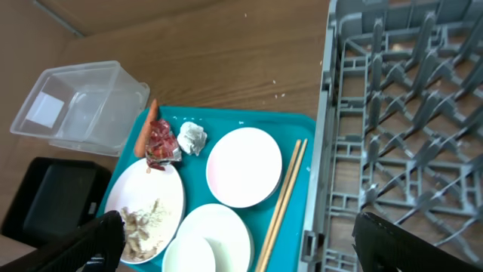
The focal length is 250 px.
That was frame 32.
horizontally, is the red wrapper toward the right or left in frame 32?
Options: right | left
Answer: left
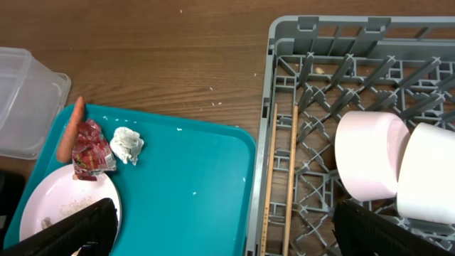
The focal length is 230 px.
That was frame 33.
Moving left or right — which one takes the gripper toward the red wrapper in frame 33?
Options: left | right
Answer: left
